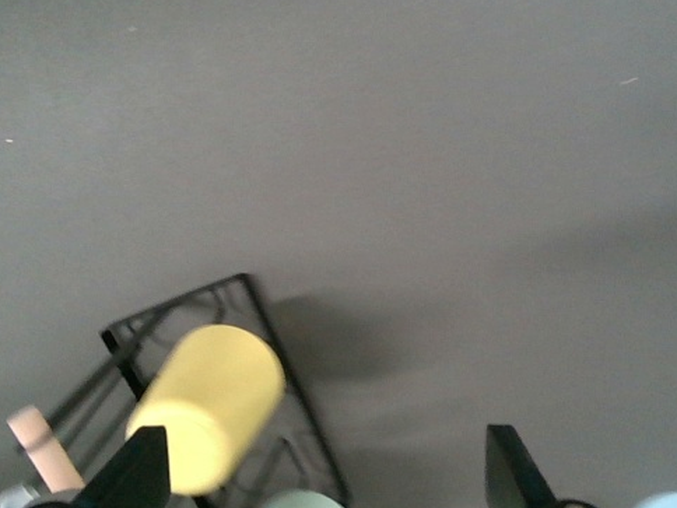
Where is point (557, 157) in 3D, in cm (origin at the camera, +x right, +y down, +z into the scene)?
(15.2, -6.7, 37.0)

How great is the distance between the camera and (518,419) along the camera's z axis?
1.426 ft

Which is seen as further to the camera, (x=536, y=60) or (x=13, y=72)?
(x=13, y=72)

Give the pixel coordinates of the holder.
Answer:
(203, 316)

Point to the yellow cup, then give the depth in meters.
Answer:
(209, 405), 0.294 meters

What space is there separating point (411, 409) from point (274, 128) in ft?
0.812

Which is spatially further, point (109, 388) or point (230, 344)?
point (109, 388)

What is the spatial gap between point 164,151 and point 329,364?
0.679 ft

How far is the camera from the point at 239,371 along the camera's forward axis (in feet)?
1.102

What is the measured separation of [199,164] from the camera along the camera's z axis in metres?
0.399

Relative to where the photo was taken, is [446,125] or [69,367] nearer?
[446,125]

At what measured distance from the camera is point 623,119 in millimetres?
358

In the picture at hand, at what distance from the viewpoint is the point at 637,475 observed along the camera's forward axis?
44.0 cm

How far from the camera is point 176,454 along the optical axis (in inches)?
11.28

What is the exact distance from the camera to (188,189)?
1.332 ft

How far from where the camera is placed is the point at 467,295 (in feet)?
1.337

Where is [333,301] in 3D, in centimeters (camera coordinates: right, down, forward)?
(-0.4, 3.7, 42.1)

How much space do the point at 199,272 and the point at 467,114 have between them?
0.233 m

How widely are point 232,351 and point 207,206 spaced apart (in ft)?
0.390
